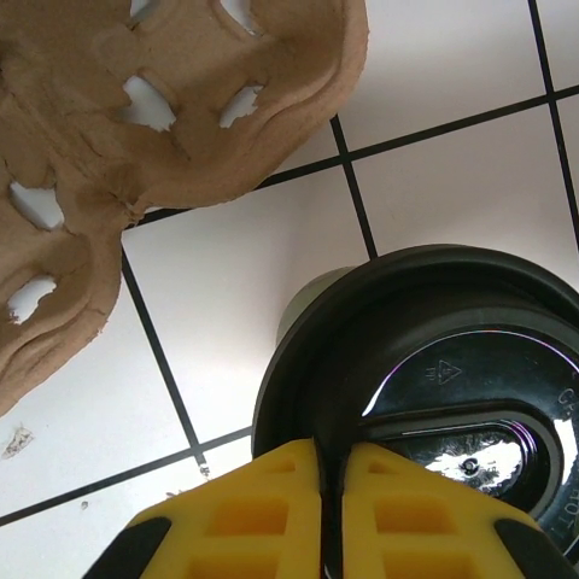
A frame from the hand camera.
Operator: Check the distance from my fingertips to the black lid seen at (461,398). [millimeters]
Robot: About 28 mm.
